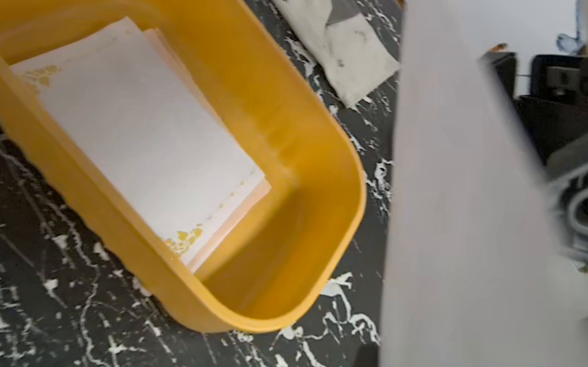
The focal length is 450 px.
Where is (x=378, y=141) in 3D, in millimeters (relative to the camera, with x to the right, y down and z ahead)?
(92, -43, 473)

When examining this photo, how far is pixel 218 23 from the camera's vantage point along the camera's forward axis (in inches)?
12.98

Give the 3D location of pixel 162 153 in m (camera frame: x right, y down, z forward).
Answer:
(-0.078, -0.020, 0.302)

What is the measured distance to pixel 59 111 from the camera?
27.6cm

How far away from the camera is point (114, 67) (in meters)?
0.31

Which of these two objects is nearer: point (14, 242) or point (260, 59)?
point (14, 242)

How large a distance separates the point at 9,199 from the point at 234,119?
0.468ft

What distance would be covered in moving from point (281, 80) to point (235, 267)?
4.91 inches

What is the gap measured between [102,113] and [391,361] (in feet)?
0.85

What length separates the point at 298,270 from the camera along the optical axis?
306 millimetres

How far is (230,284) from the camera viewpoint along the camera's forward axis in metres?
0.32

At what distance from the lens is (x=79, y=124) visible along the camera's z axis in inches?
10.96

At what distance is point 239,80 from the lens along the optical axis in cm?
34.6

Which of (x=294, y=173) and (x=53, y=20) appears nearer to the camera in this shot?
(x=53, y=20)

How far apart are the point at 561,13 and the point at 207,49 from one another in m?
0.48

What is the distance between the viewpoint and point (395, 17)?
60.3 cm

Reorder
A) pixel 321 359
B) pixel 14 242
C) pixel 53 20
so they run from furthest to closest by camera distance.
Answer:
pixel 321 359
pixel 53 20
pixel 14 242
